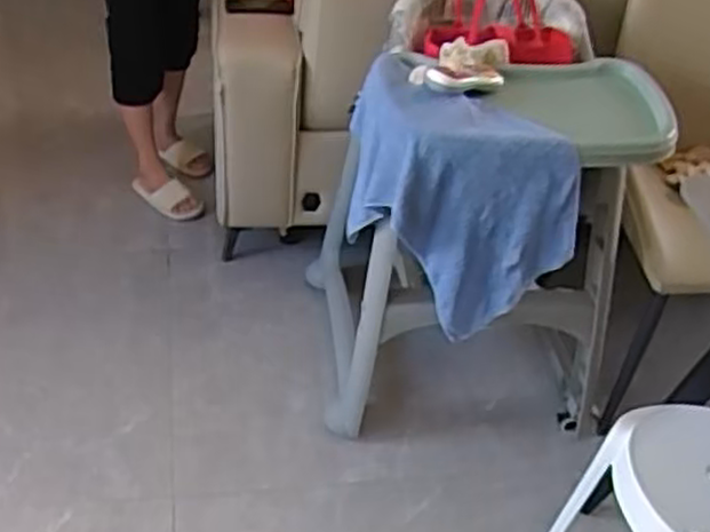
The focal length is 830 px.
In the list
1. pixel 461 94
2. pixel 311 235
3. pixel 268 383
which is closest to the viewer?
pixel 461 94

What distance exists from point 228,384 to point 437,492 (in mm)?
557

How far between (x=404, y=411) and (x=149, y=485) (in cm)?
63.4

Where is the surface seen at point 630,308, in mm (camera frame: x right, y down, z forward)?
(560, 90, 1768)

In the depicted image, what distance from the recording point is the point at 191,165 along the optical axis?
255.3 cm

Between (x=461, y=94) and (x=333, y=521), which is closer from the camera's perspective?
(x=461, y=94)

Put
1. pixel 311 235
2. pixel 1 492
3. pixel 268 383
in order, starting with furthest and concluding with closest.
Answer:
pixel 311 235 > pixel 268 383 > pixel 1 492

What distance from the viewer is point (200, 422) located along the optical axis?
1.821 m

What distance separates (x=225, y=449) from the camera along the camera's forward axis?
5.732 ft

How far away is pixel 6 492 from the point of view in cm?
159.4

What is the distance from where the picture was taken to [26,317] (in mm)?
1993

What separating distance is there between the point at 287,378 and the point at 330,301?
28.3 cm

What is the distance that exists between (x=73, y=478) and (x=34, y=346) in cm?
40.4

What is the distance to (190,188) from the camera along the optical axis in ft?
8.470

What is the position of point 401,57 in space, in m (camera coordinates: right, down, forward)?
(0.078, -0.365, 1.499)

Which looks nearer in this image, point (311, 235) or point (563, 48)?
point (563, 48)

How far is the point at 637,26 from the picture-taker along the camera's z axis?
6.017 ft

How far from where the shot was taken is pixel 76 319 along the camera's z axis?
84.08 inches

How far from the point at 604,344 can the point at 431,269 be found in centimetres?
52.1

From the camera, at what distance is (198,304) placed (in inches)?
83.78

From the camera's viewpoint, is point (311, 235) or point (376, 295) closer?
point (376, 295)

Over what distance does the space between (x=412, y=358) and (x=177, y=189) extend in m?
0.897

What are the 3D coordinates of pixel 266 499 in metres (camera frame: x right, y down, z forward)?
(-0.179, 0.466, 1.638)
